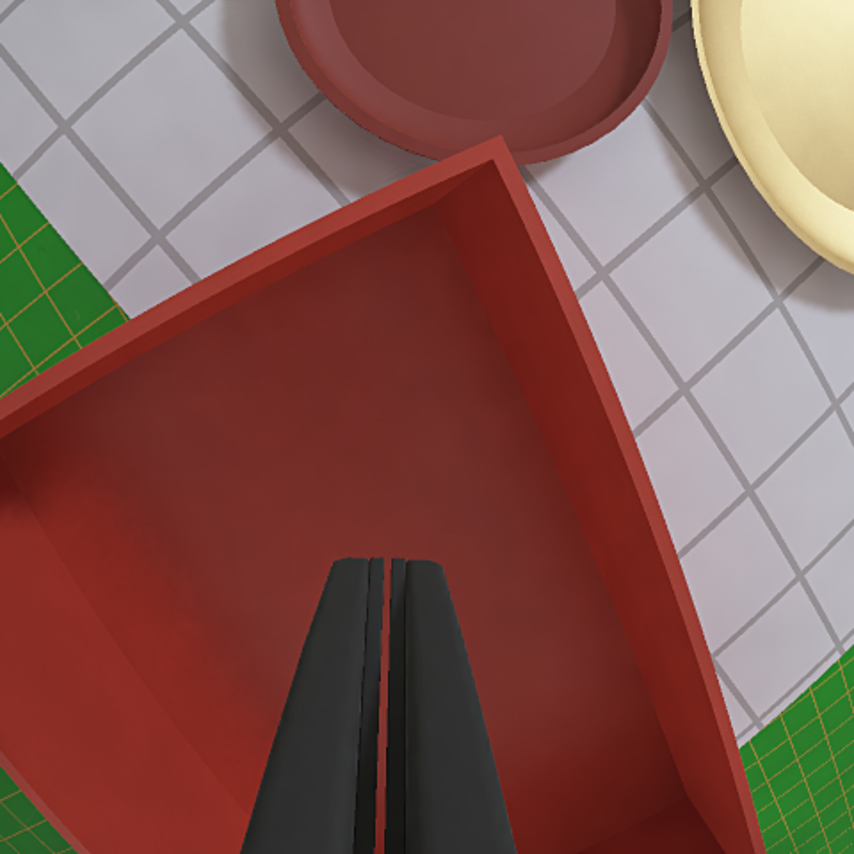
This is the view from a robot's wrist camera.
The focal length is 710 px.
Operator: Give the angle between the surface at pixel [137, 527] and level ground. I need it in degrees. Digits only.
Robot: 0
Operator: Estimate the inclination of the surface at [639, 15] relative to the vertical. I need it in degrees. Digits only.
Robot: 61
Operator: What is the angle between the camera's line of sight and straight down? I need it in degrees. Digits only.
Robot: 14
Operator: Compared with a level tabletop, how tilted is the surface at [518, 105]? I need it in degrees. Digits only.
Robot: 0
